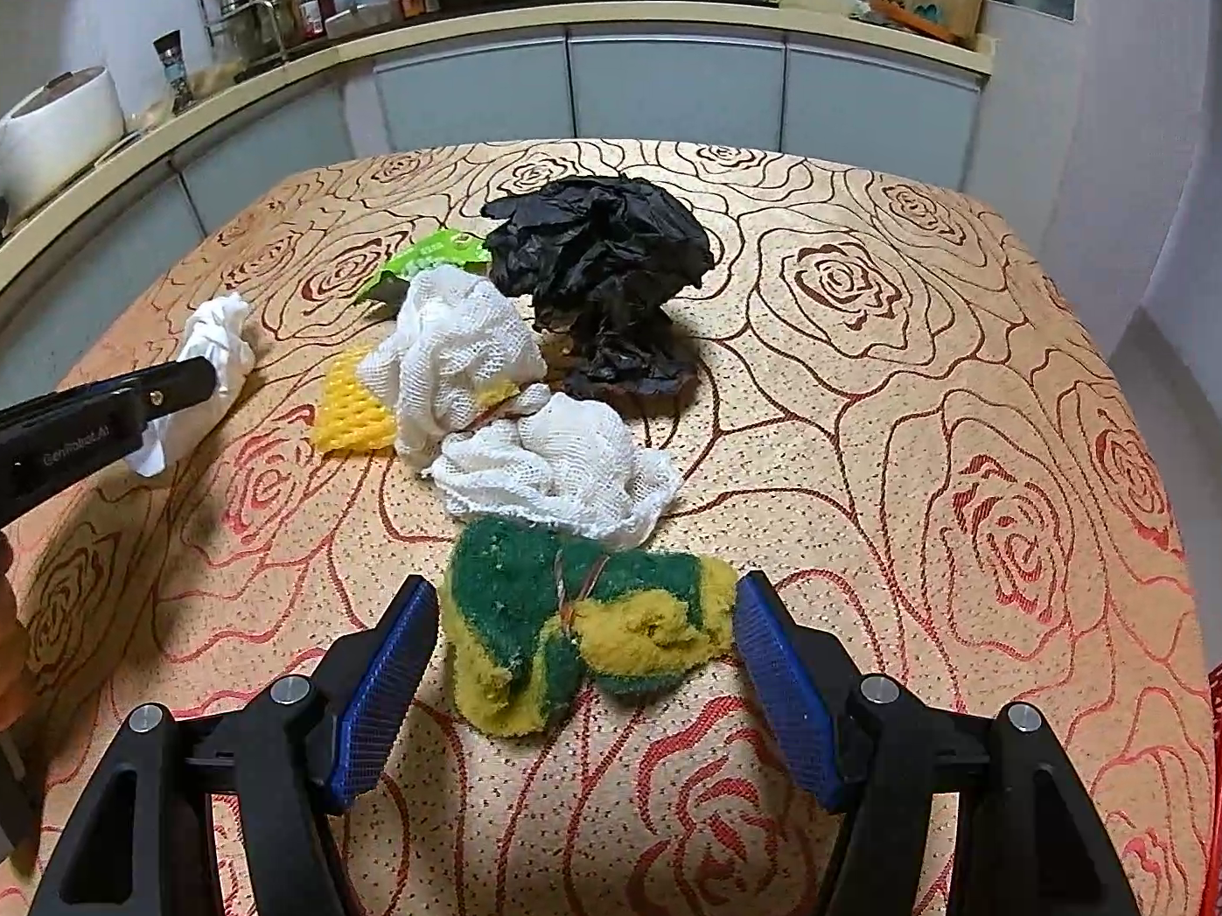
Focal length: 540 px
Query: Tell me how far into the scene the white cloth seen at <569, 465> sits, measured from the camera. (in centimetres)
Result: About 13.7 cm.
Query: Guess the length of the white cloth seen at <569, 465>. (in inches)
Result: My estimate is 2.5 in.
